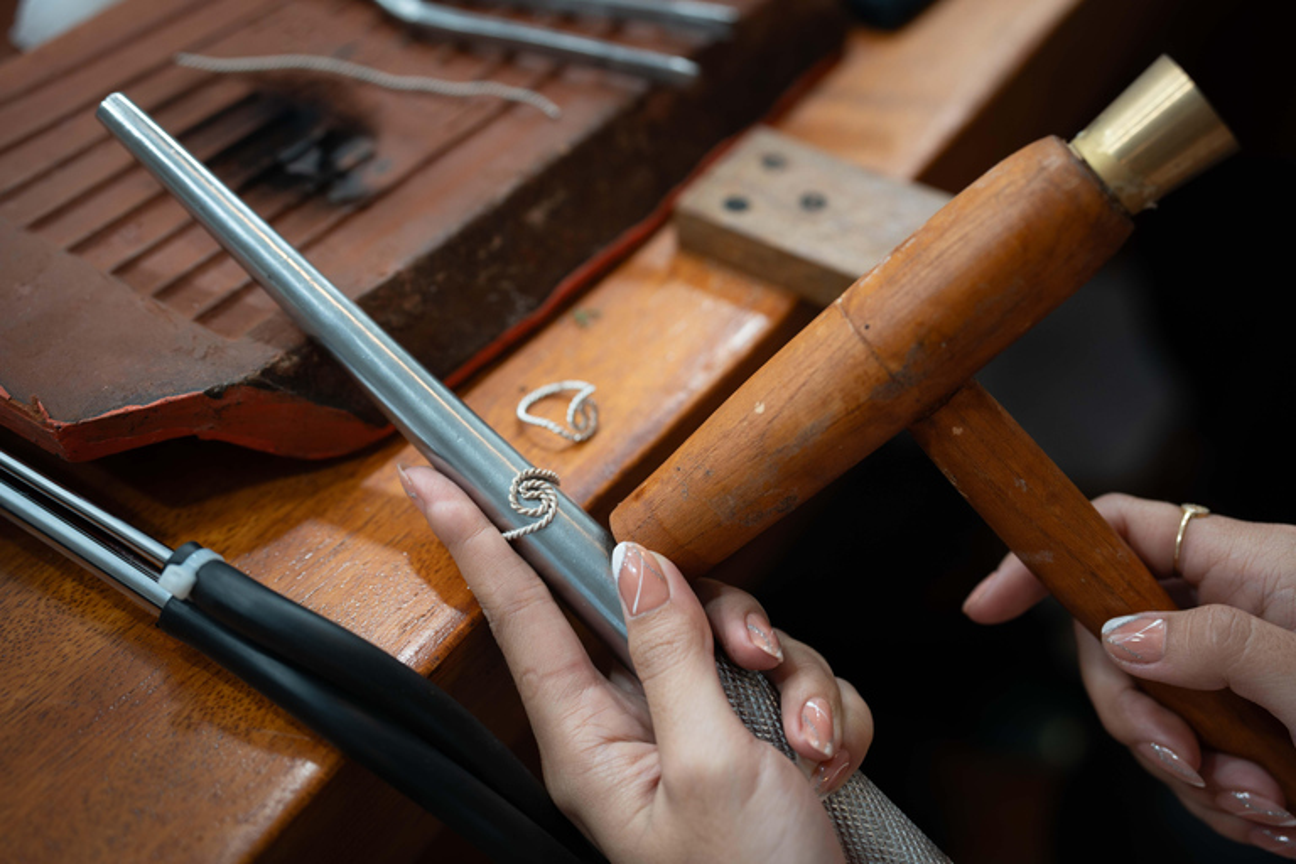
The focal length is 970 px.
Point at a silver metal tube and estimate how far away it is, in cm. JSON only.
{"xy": [387, 377], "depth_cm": 28.6}
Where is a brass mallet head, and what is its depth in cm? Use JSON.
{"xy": [1155, 137], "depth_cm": 21.1}
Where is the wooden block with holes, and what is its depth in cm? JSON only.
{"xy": [800, 215], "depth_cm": 37.6}
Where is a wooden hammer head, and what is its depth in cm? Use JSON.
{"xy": [907, 329], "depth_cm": 22.5}
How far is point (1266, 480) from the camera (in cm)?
49.7
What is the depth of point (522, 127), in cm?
38.4
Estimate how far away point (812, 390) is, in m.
0.24
